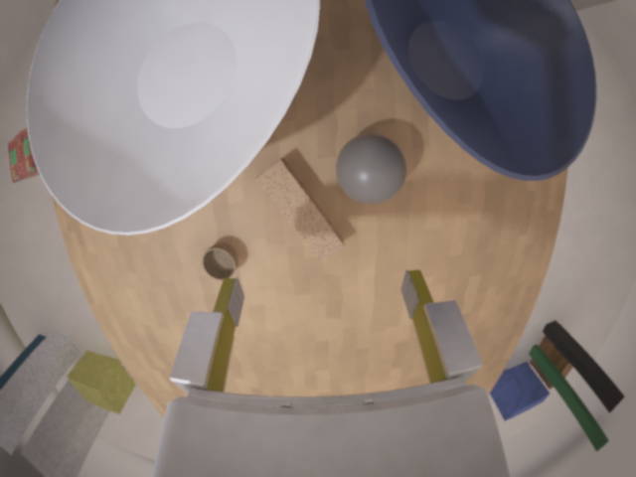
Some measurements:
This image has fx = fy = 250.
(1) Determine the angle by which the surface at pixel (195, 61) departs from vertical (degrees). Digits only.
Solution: 90
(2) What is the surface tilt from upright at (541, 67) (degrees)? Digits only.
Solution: 31
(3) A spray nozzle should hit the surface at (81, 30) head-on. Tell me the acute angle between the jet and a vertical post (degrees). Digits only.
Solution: 58
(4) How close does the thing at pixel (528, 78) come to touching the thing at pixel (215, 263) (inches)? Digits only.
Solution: 7.8
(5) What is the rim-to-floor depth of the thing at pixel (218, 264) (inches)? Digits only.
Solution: 0.6
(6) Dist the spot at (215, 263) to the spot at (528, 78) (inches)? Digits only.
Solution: 14.2
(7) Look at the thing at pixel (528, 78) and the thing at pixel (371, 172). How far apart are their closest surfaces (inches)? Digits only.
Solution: 1.6
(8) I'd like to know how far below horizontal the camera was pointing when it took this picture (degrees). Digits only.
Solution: 68
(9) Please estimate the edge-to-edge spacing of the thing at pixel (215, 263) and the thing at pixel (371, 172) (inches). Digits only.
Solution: 4.7
